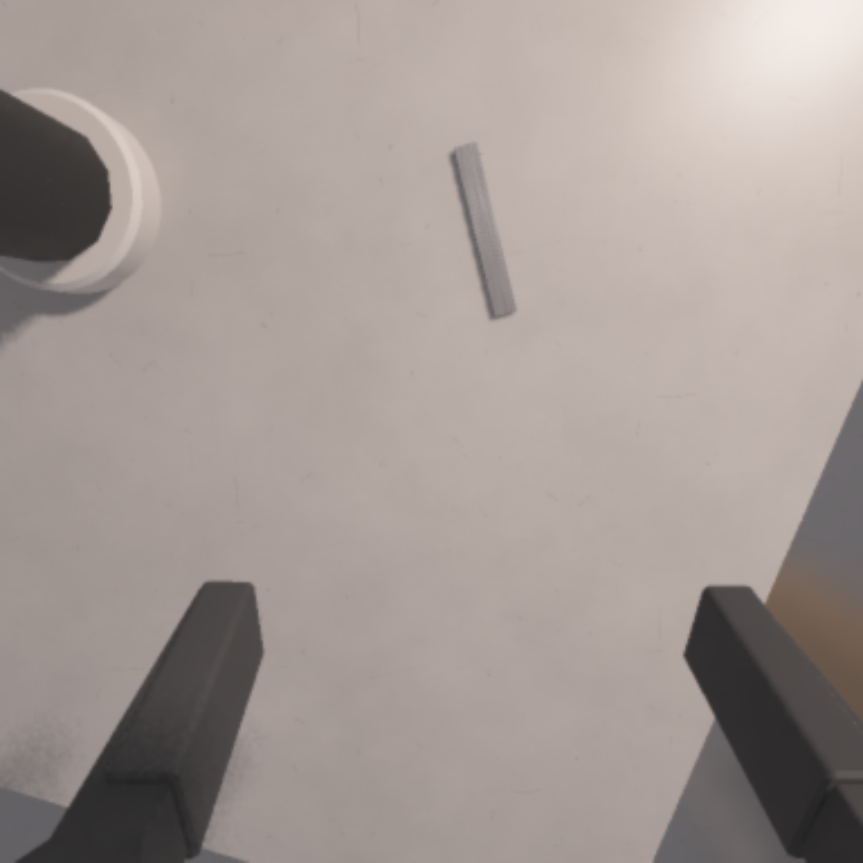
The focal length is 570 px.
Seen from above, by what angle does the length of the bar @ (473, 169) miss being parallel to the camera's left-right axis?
75°
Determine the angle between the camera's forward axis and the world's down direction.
9°
